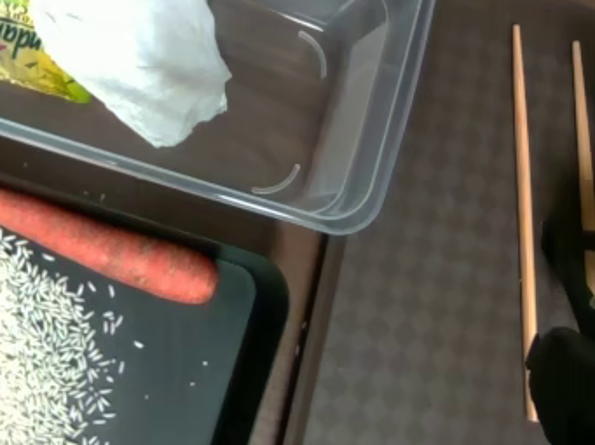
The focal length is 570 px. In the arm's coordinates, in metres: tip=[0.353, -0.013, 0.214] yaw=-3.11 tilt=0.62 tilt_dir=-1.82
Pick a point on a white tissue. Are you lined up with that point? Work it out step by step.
White tissue: pixel (123, 16)
Spot straight below the gripper: (185, 276)
Gap right in the image ≈ -0.036 m
Gap up in the image ≈ 0.132 m
Image right, in the arm's axes = (cos(yaw), sin(yaw)) = (cos(-3.11), sin(-3.11)) = (-1.000, -0.032)
Image up, in the arm's axes = (-sin(yaw), cos(yaw)) = (0.032, -1.000)
Move = gap right * image right + gap up * image up = -0.036 * (-1.000, -0.032) + 0.132 * (0.032, -1.000) = (0.040, -0.131) m
Goal = tip + move = (0.353, -0.013) + (0.040, -0.131) = (0.393, -0.144) m
Distance to move = sqrt(0.040^2 + (-0.131)^2) = 0.137 m
Lined up (within 0.02 m)? 0.137 >= 0.02, so no
